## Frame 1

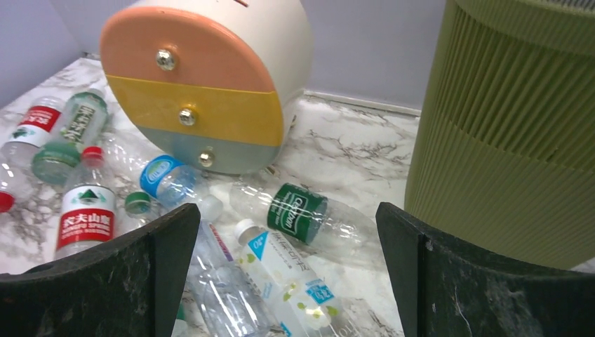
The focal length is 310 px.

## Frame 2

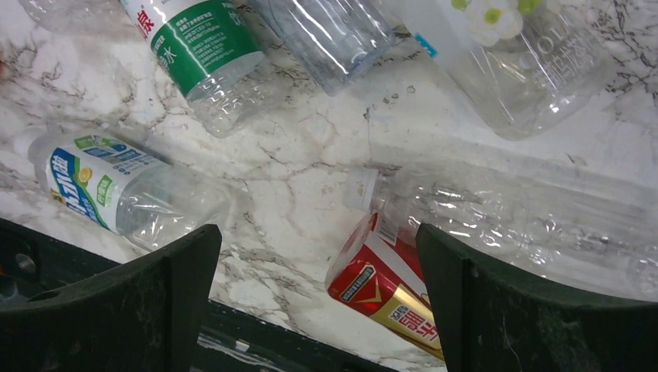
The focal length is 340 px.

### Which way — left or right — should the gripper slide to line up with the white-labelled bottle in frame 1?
left

